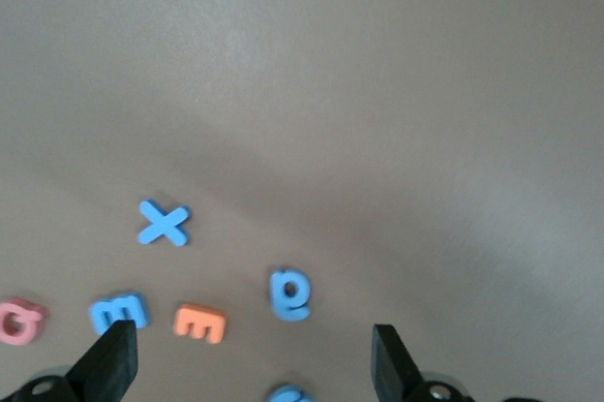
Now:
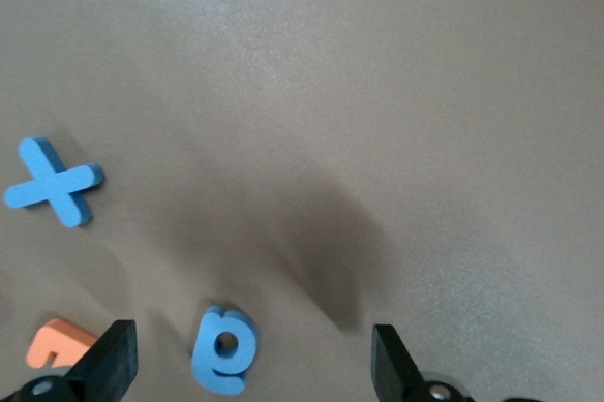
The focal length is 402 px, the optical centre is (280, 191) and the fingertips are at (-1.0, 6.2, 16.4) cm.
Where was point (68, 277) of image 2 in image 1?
[186, 276]
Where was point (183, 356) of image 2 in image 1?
[266, 305]
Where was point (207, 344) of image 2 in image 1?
[278, 292]
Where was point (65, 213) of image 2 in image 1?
[175, 238]
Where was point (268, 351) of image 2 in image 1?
[319, 286]
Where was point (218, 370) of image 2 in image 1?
[290, 306]
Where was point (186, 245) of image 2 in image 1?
[251, 239]
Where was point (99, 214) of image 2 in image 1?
[194, 233]
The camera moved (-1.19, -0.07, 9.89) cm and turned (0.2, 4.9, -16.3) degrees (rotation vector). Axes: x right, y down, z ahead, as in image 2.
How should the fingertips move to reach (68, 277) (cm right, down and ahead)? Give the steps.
Same point in image 1: (186, 276)
Lens distortion: small
With the camera's turn undone = (186, 276) rotated by (-0.2, -4.9, 16.3) degrees = (128, 244)
Parallax in x = 128 - 68 = 60 px
Pixels from centre = 128 - 280 = -152 px
Depth = (focal length * move right - pixels from centre * move ahead) / parallax = (402 * (-1.19) - (-152) * 9.89) / 60 = (-478.38 - (-1503.28)) / 60 = 1024.9 / 60 = 17.1 cm
Right of the camera = (x - centre x) * depth / focal length = (68 - 280) * 17.1 / 402 = -9.0 cm
Down from the camera = (y - centre y) * depth / focal length = (277 - 191) * 17.1 / 402 = 3.7 cm
Offset = (right, down, depth) - fingertips = (-9.0, 3.7, 17.1) - (-1.0, 6.2, 16.4) = (-8.0, -2.5, 0.7) cm
Between the fingers? no
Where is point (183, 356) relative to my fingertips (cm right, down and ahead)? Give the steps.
Same point in image 1: (266, 305)
Lens distortion: small
With the camera's turn undone = (266, 305) rotated by (-0.2, -4.9, 16.3) degrees = (200, 294)
Parallax in y = 294 - 356 = -62 px
Pixels from centre = 294 - 191 = 103 px
Depth = (focal length * move down - pixels from centre * move ahead) / parallax = (402 * (-0.07) - 103 * 9.89) / (-62) = (-28.14 - 1018.67) / (-62) = -1046.81 / (-62) = 16.9 cm
Right of the camera = (x - centre x) * depth / focal length = (183 - 280) * 16.9 / 402 = -4.1 cm
Down from the camera = (y - centre y) * depth / focal length = (356 - 191) * 16.9 / 402 = 6.9 cm
Offset = (right, down, depth) - fingertips = (-4.1, 6.9, 16.9) - (-1.0, 6.2, 16.4) = (-3.1, 0.7, 0.5) cm
Between the fingers? maybe
